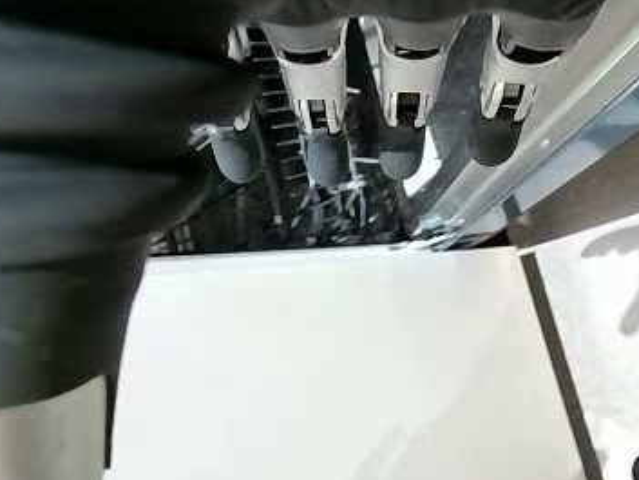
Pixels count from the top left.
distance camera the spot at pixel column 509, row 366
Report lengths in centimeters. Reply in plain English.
56.7 cm or so.

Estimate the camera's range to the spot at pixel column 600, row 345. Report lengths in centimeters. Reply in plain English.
The camera is 64.0 cm from the spot at pixel column 600, row 345.

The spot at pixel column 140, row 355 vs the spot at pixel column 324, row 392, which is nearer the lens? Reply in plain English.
The spot at pixel column 140, row 355.

